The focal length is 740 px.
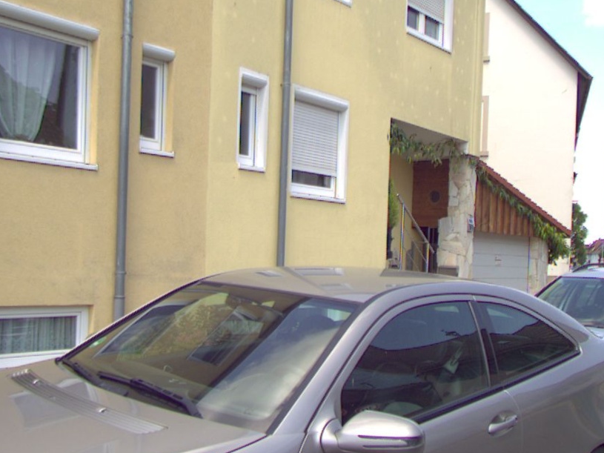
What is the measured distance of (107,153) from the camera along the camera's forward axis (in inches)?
293

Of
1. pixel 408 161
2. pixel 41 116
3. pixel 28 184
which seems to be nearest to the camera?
pixel 28 184

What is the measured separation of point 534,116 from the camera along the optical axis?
2340cm

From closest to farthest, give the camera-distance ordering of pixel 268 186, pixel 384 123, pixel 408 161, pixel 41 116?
pixel 41 116 → pixel 268 186 → pixel 384 123 → pixel 408 161

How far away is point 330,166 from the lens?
1056cm

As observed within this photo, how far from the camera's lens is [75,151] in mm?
7320

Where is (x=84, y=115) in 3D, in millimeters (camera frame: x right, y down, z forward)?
(-2218, -1088, 7413)

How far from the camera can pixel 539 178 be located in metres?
23.3

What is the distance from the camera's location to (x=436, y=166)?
14588 millimetres

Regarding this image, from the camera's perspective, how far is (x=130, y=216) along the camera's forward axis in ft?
25.2

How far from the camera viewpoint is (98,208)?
24.1 ft

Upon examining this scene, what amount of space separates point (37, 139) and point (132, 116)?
1.61m

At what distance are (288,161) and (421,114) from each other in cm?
361

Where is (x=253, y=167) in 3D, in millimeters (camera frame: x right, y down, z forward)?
(-622, -696, 9165)

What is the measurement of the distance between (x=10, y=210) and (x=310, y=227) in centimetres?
447

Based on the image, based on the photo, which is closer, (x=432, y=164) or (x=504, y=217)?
(x=432, y=164)

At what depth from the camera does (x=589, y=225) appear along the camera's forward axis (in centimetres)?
5509

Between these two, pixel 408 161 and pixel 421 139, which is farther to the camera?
pixel 408 161

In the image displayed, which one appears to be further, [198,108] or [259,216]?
[259,216]

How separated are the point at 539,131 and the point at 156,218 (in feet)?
58.8

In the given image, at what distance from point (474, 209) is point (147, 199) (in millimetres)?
7721

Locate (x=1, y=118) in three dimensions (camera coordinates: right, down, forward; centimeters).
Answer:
(-286, -99, 688)

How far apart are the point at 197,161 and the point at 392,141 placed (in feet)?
13.5
